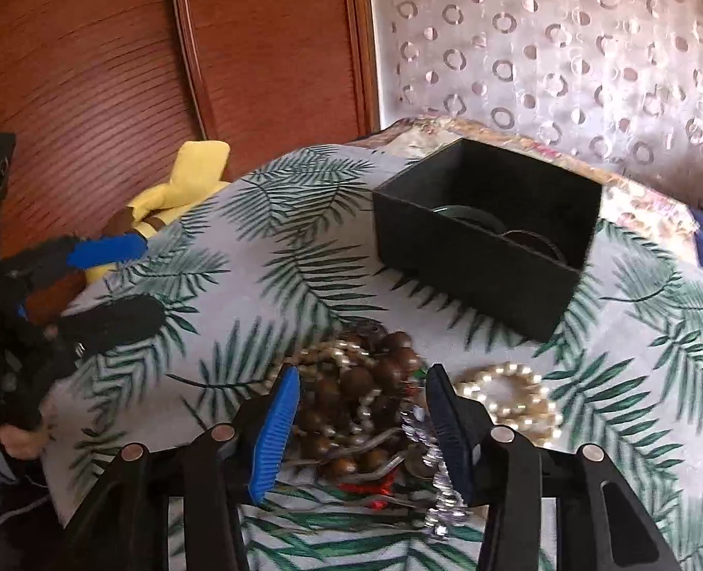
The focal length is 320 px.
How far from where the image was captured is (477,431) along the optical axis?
0.08 metres

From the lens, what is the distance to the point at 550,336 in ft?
0.49

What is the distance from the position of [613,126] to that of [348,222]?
1961 mm

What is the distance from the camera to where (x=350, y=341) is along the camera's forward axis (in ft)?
0.52

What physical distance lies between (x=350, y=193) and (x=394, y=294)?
5.66 inches

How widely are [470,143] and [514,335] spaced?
0.17m

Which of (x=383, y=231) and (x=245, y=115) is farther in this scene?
(x=245, y=115)

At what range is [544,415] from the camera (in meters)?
0.12

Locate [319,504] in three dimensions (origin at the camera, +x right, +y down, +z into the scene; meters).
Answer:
(-0.015, 0.095, 0.115)

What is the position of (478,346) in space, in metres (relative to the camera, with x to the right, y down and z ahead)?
(0.070, 0.033, 0.164)

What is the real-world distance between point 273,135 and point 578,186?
960mm

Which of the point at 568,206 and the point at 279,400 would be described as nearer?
the point at 279,400

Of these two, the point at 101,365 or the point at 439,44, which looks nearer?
the point at 101,365

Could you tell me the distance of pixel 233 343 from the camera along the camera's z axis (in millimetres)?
187

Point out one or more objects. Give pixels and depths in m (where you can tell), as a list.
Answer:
- open black box [483,234]: 0.144 m
- silver chain [442,487]
- cream pearl strand [509,400]

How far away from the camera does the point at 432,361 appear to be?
16.1cm

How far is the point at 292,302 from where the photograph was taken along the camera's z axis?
0.676 feet

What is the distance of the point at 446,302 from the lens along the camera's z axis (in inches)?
7.46
